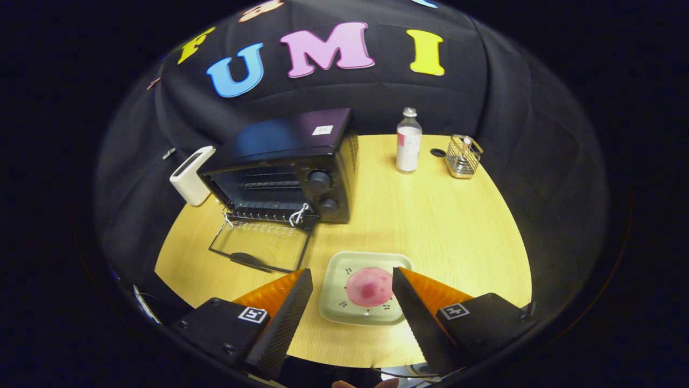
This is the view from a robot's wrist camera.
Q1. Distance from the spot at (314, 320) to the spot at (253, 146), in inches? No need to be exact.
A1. It comes to 16 inches.

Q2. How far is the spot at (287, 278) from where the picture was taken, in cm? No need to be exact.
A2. The depth is 12 centimetres.

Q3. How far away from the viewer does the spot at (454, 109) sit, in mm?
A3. It's about 602 millimetres away.

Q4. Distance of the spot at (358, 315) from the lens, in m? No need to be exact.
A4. Close to 0.24 metres.

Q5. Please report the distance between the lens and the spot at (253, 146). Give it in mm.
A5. 300 millimetres or so.

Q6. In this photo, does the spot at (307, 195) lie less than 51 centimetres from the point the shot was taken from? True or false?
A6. True

